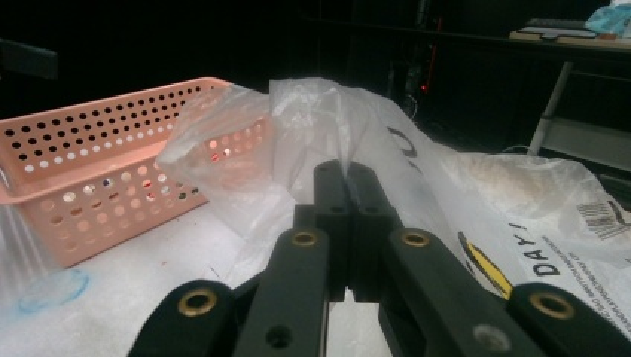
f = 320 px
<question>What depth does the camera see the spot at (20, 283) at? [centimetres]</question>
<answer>27.1 cm</answer>
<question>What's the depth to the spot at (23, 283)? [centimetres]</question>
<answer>27.1 cm</answer>
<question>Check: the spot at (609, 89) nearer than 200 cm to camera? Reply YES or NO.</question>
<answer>YES</answer>
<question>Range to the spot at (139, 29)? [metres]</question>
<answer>1.011 m</answer>
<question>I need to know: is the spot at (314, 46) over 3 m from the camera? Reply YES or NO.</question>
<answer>NO</answer>
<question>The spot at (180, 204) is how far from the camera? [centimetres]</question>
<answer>33.7 cm</answer>
